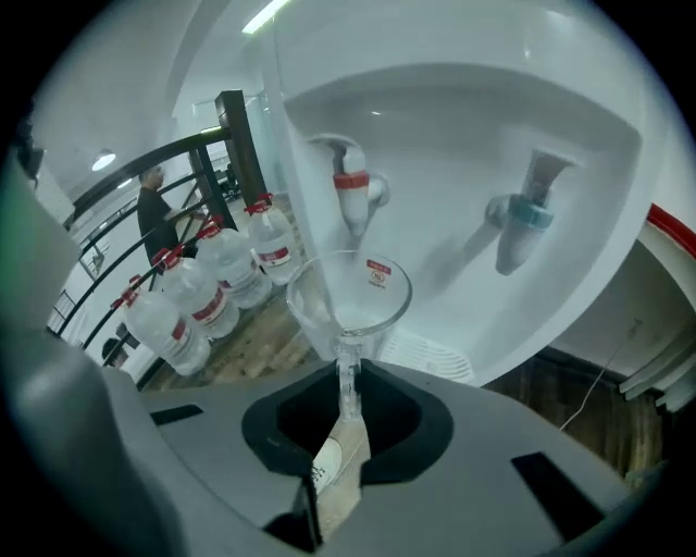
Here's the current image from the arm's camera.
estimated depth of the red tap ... 102 millimeters
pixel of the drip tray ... column 427, row 357
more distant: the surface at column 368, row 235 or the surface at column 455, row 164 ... the surface at column 368, row 235
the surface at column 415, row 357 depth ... 227 millimeters
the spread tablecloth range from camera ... not in this picture
